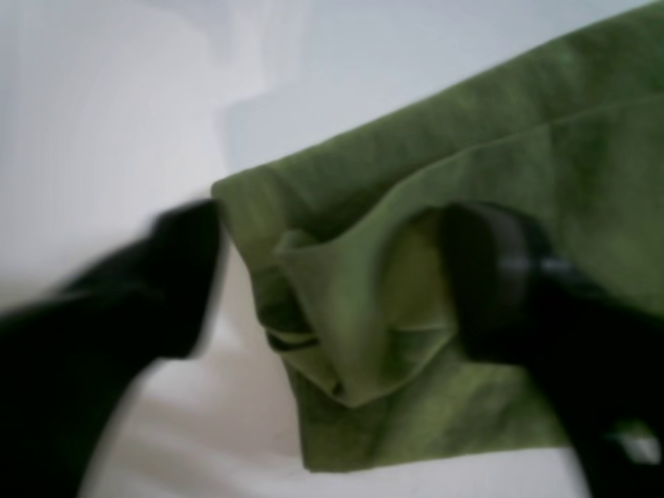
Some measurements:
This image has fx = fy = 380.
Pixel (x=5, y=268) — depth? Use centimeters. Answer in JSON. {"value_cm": 22.0}
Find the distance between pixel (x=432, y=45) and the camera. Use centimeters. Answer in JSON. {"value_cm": 14.8}
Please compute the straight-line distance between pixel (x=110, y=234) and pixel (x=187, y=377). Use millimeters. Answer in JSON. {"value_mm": 83}
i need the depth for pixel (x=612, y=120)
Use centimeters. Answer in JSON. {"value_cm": 11.1}
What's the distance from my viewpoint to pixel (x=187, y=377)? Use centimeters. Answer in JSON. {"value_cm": 17.9}
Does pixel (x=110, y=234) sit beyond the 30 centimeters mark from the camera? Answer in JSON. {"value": false}
